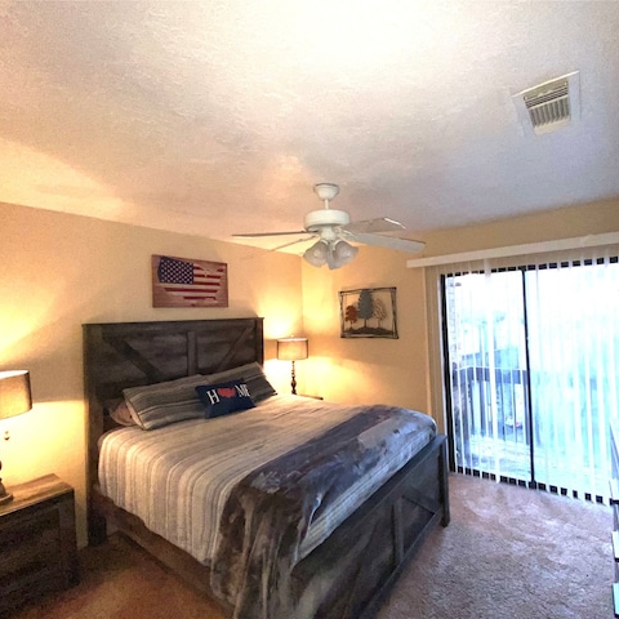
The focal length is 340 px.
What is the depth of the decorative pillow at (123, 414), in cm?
258.6
